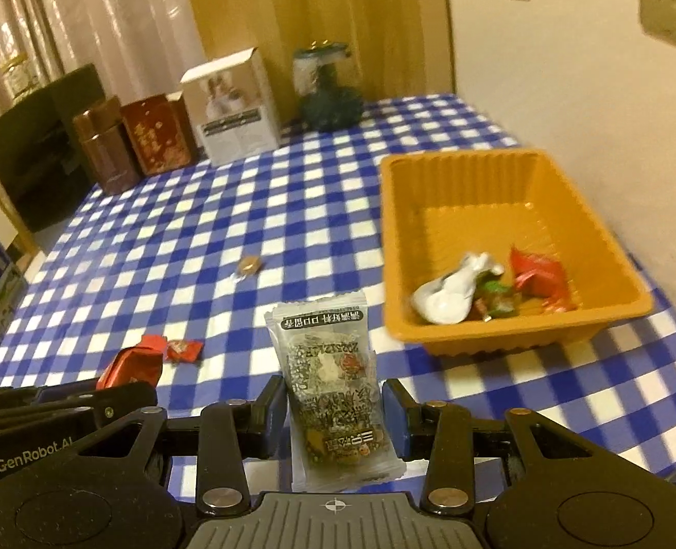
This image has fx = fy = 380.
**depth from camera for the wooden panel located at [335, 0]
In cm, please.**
approx. 61.9 cm

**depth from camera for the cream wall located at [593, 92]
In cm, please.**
approx. 34.4 cm

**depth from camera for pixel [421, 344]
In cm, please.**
approx. 32.1 cm

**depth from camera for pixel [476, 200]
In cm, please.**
approx. 44.9 cm

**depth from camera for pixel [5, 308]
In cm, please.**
approx. 76.1 cm

